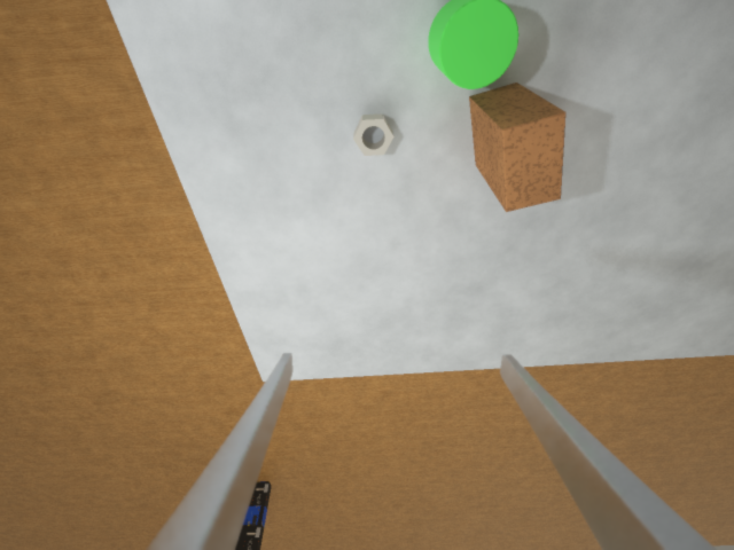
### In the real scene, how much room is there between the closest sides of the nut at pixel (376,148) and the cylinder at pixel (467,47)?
59 millimetres.

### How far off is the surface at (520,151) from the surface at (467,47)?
82 millimetres.

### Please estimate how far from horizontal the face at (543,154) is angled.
0 deg.

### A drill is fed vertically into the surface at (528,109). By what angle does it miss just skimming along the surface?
0 deg.

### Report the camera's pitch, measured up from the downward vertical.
38 deg.

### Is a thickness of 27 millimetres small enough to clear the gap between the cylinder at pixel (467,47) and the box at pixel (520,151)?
Nope.

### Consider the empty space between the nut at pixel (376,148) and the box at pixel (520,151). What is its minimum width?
72 millimetres.

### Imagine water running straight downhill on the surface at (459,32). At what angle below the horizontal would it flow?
0 deg.

